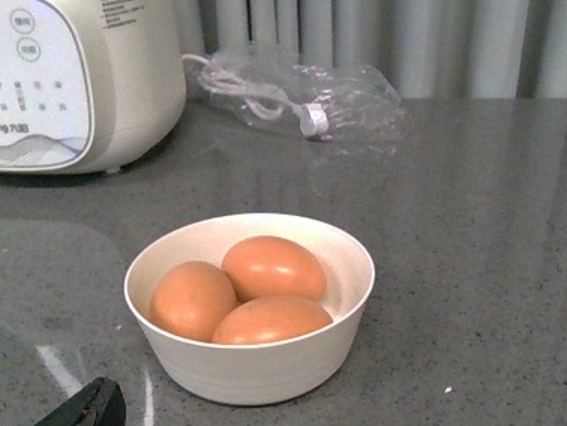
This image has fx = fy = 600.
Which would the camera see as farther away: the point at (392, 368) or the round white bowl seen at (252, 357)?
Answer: point at (392, 368)
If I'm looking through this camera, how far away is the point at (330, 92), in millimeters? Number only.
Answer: 588
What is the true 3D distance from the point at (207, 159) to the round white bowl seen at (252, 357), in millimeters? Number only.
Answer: 335
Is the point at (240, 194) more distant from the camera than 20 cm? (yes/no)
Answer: Yes
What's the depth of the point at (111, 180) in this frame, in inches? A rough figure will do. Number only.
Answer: 20
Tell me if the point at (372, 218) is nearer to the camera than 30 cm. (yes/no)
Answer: No
